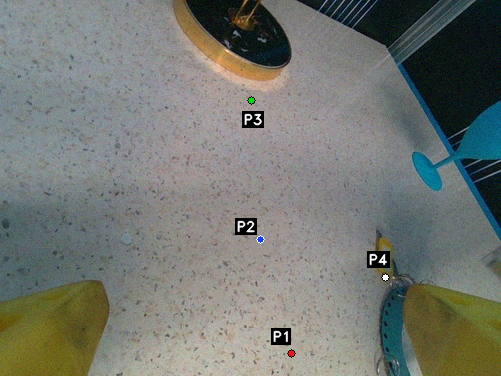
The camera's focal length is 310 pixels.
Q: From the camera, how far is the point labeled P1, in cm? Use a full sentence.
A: In camera coordinates, the point labeled P1 has a depth of 22 cm.
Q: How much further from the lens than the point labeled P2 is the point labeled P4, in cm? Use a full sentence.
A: The depth of the point labeled P4 exceeds that of the point labeled P2 by 7 cm.
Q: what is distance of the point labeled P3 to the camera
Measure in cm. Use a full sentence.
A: The camera is separated from the point labeled P3 by 34 cm.
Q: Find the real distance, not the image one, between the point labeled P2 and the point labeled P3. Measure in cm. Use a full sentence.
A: From the point labeled P2 to the point labeled P3 it is 16 cm.
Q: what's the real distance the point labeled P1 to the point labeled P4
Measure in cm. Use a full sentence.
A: The estimated distance from the point labeled P4 to the point labeled P1 is 15 cm.
